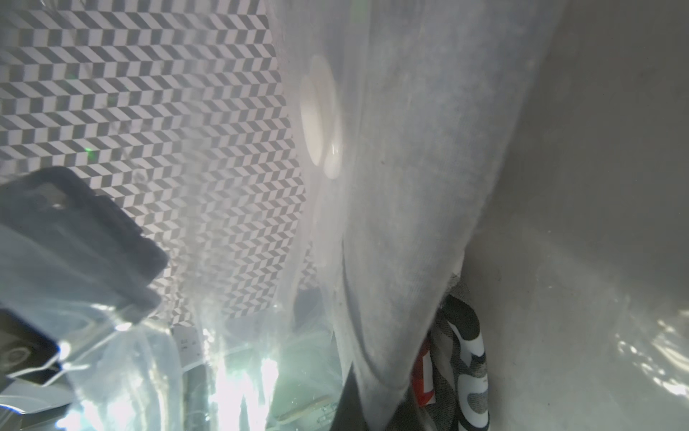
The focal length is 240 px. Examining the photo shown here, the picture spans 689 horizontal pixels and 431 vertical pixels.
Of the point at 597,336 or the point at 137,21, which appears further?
the point at 137,21

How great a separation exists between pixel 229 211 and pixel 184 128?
158mm

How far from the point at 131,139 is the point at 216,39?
194 millimetres

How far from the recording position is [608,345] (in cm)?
8.4

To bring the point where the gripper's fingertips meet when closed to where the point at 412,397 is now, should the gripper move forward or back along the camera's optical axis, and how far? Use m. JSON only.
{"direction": "back", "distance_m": 0.026}

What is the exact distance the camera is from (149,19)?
12.95 inches

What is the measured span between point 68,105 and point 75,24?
3.82 inches

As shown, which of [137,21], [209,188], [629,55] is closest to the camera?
[629,55]

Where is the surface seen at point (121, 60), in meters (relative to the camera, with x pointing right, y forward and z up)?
(-0.311, 0.332, 0.204)

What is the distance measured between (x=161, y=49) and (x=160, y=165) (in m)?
0.160

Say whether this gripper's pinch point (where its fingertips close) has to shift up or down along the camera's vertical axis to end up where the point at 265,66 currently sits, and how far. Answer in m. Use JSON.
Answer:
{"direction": "up", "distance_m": 0.287}

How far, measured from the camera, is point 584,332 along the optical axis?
91mm

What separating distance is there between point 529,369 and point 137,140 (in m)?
0.523

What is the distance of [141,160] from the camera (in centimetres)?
38.8

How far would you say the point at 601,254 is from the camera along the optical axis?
80 mm

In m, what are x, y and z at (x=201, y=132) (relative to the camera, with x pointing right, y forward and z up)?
(-0.243, 0.403, 0.136)

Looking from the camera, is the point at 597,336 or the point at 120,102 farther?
the point at 120,102

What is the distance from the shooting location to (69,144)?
1.144ft

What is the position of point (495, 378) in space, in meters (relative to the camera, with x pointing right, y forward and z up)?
(0.087, 0.141, -0.087)

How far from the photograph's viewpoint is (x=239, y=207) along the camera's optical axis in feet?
1.594

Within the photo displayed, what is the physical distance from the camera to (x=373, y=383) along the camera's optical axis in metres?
0.073

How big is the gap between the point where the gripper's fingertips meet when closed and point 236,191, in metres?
0.444

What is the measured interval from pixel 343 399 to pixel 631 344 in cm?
9.4

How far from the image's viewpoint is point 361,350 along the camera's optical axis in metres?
0.085

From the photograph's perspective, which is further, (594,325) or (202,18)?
(202,18)

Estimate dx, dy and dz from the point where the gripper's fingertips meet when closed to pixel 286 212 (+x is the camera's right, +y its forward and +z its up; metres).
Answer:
(-0.138, 0.436, 0.064)

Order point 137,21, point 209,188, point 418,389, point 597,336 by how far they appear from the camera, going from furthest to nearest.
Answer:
point 209,188 → point 137,21 → point 418,389 → point 597,336
